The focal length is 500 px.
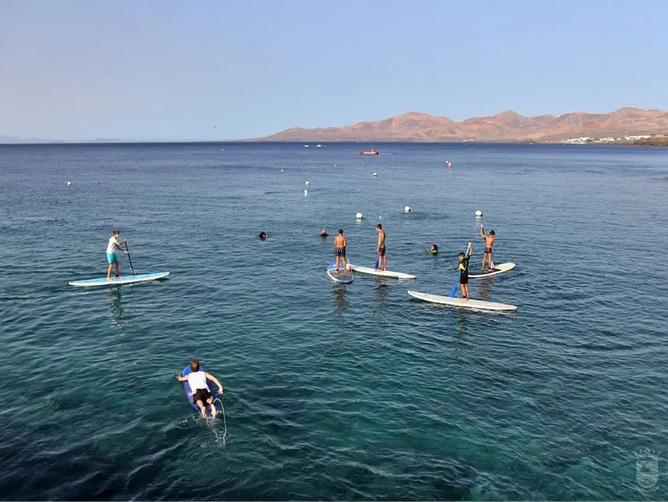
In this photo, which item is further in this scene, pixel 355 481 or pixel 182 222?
pixel 182 222

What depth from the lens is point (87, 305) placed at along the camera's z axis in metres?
28.0

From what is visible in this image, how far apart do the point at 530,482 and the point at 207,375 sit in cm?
1078

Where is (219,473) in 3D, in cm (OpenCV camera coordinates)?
(-332, 646, 1437)

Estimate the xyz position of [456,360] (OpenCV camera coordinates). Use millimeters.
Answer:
(5331, 4778, 21574)

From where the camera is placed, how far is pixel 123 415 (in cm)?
1719

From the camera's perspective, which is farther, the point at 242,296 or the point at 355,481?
the point at 242,296

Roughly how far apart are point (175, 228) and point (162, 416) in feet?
117

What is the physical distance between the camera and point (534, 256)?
130 feet

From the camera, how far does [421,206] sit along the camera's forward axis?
66841 mm

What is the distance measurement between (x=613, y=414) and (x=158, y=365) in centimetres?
1762

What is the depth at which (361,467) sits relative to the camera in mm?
14728

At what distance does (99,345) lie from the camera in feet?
74.8

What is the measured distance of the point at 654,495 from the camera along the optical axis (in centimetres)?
1386

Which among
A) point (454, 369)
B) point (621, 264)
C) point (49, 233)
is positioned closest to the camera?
point (454, 369)

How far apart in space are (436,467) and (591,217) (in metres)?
51.1

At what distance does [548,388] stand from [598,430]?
2760 millimetres

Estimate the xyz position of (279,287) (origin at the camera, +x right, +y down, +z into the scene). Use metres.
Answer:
(-3.45, 2.35, 31.55)

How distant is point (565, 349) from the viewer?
2265cm

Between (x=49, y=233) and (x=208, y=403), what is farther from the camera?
(x=49, y=233)

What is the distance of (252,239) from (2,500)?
3298 cm

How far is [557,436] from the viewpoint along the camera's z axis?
16.3 meters

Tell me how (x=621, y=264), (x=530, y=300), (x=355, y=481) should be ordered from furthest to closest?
(x=621, y=264)
(x=530, y=300)
(x=355, y=481)
